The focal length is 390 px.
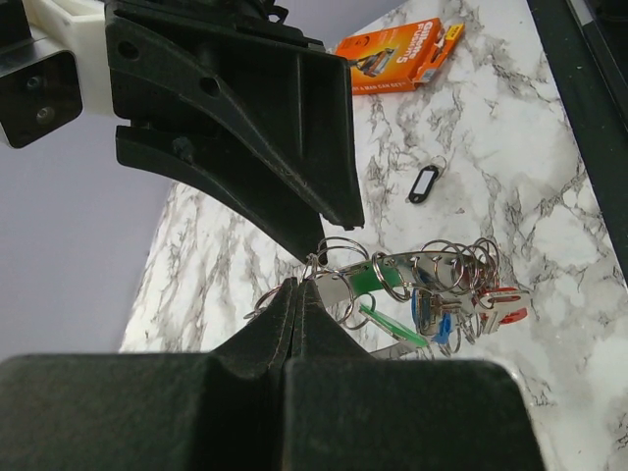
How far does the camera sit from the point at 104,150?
0.739 m

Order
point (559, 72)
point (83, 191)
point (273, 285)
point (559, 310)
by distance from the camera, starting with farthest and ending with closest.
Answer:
point (83, 191) > point (273, 285) > point (559, 72) > point (559, 310)

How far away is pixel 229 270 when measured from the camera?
0.569 meters

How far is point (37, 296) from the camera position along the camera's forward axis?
590mm

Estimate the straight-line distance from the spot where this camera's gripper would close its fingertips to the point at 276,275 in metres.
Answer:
0.357

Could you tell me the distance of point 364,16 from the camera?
2.198 ft

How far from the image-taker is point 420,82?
19.42 inches

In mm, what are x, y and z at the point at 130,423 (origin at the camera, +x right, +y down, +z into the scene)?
(-15, 15, 30)

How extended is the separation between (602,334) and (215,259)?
494 millimetres

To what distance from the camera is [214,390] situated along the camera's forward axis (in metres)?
0.039

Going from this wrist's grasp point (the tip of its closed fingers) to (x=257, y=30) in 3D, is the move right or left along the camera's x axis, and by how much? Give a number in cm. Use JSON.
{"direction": "left", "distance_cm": 2.0}

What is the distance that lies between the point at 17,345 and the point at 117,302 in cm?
16.0

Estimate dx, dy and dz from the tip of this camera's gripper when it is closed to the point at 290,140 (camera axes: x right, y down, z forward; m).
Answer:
(-0.004, -0.060, 0.012)

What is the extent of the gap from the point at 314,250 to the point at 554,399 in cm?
21.6

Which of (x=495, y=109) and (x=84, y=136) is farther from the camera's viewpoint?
(x=84, y=136)

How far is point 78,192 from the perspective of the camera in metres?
0.681

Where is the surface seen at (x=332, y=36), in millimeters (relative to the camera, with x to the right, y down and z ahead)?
(29, -376, 707)

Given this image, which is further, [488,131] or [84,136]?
[84,136]

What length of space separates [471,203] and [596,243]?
0.111m

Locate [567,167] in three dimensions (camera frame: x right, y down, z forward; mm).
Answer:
(221, -64, 335)

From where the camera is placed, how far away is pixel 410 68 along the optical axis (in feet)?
1.603

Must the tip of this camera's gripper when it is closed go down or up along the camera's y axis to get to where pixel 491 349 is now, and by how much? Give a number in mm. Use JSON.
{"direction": "down", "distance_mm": 70}

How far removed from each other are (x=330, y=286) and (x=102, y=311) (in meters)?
0.640

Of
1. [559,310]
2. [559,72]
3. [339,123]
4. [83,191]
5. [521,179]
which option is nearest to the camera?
[339,123]

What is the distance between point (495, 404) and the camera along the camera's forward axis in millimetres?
31

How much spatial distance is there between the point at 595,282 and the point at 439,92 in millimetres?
289
